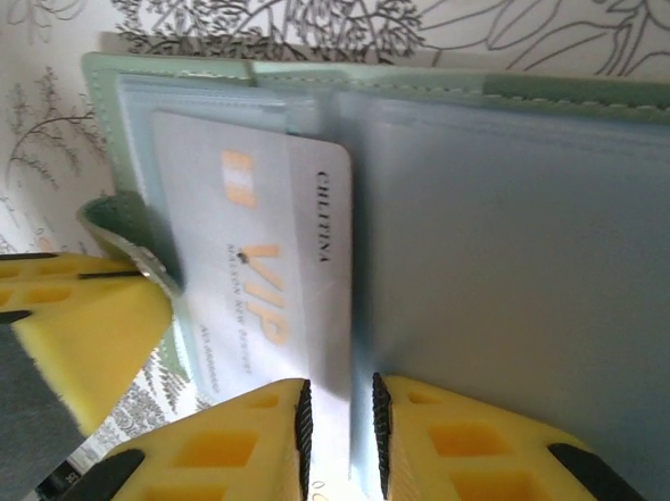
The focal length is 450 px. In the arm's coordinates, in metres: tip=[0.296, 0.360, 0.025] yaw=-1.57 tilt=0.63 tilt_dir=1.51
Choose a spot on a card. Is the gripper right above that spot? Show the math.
Card: at (255, 251)
Where the gripper would land: (367, 371)
Offset right in the image ≈ -0.029 m
Offset up in the image ≈ 0.024 m
Image right, in the arm's axes = (cos(yaw), sin(yaw)) = (cos(-1.57), sin(-1.57)) = (0.001, -1.000)
Image up, in the arm's axes = (-sin(yaw), cos(yaw)) = (1.000, 0.001)
Move = offset right × image right + offset up × image up = -0.029 × (0.001, -1.000) + 0.024 × (1.000, 0.001) = (0.024, 0.029) m
Target = tip + move = (0.296, 0.360) + (0.024, 0.029) = (0.320, 0.389) m
Length of the move = √(0.024² + 0.029²) = 0.038 m
Lined up (within 0.02 m)? 0.038 ≥ 0.02, so no
